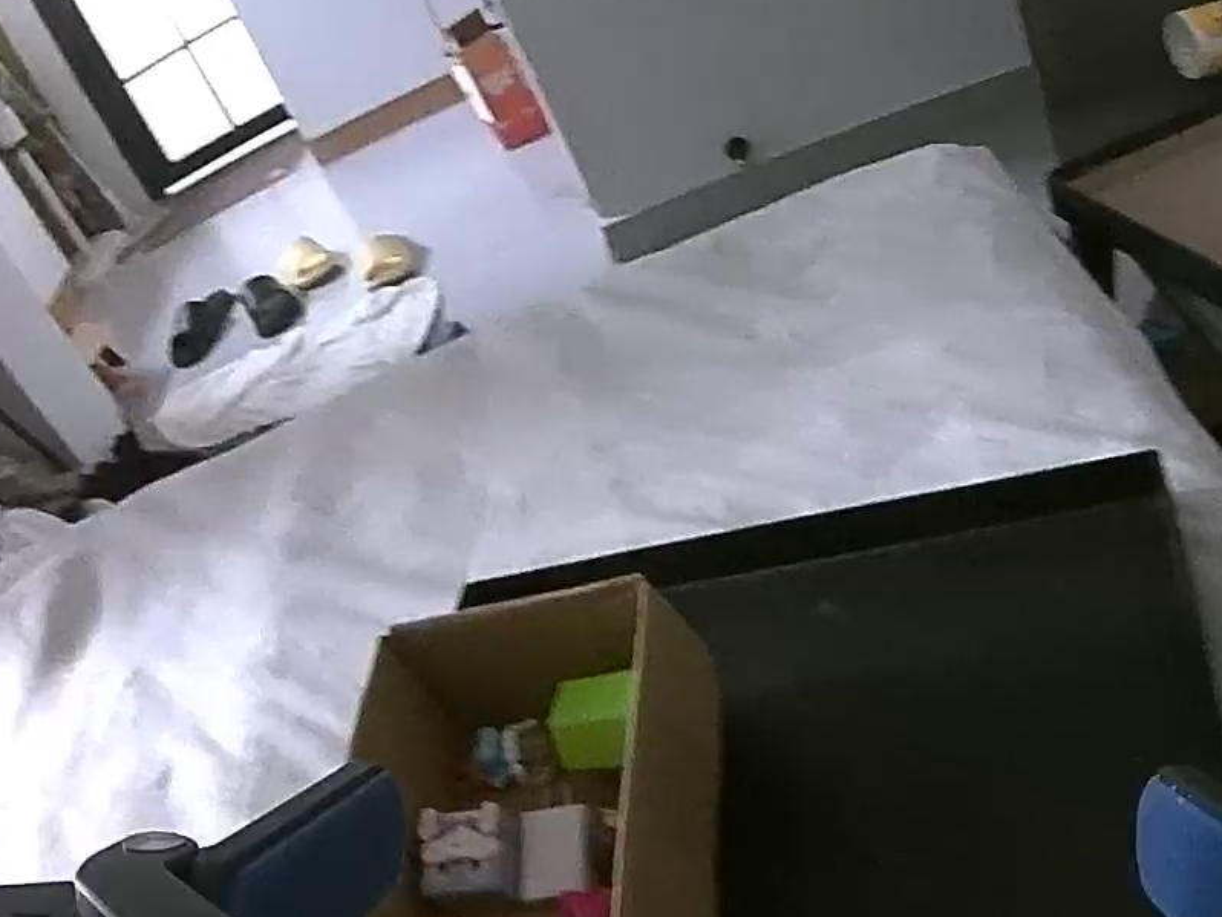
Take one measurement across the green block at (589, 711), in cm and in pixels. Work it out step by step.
True size ≈ 4.3 cm
Edges: (589, 677), (589, 770)
Apparent size = 770 - 677 = 93 px
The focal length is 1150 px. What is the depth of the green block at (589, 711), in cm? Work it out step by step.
Distance = focal length · true size / apparent size = 1150 · 4.3 / 93 = 53.2 cm
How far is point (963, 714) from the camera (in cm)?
50.9
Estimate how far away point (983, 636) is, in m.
0.535
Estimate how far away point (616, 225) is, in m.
1.830
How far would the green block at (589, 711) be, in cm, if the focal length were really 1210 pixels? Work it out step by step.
Distance = focal length · true size / apparent size = 1210 · 4.3 / 93 = 55.9 cm
